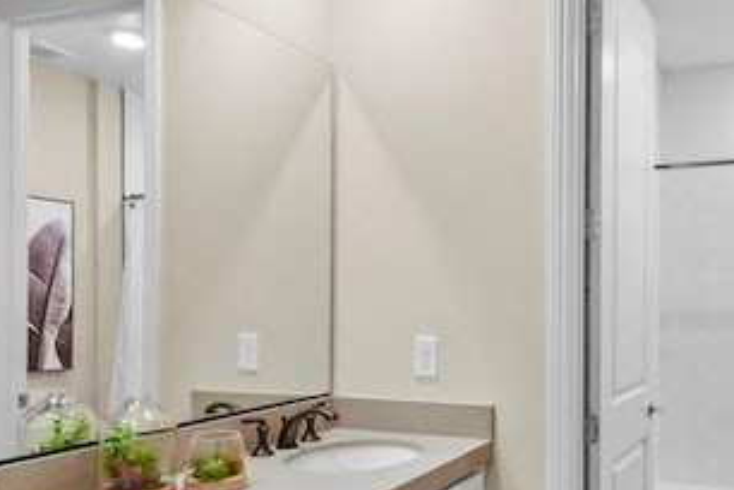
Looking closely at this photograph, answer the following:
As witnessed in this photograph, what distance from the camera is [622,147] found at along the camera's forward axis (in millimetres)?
2281

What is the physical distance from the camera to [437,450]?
2012 millimetres

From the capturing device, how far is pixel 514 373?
6.79 feet

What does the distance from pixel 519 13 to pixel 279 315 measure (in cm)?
110

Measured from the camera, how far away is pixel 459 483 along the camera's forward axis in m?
1.97

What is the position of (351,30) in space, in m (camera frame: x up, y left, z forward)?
(0.68, 0.04, 2.40)

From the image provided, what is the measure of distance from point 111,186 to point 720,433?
310 centimetres

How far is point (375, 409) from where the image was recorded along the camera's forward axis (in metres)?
2.27

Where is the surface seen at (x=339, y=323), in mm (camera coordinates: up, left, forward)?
(-239, 73, 2370)

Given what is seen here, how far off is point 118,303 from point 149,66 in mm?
570

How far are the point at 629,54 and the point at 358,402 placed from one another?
1.40 metres

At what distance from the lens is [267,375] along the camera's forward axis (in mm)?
2173

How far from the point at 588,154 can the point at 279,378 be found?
1087mm

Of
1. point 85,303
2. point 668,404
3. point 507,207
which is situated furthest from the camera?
point 668,404

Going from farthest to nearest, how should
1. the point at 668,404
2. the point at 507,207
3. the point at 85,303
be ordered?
1. the point at 668,404
2. the point at 507,207
3. the point at 85,303

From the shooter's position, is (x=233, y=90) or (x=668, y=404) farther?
(x=668, y=404)

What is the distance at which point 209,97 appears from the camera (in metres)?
2.08

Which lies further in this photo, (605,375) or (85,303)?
(605,375)

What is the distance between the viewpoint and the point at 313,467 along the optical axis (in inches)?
81.1

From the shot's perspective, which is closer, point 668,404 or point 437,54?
point 437,54

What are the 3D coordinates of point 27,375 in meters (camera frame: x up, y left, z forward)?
(-0.26, 0.66, 1.64)

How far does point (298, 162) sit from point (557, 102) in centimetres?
80

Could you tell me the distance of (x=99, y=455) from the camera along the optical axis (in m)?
1.67
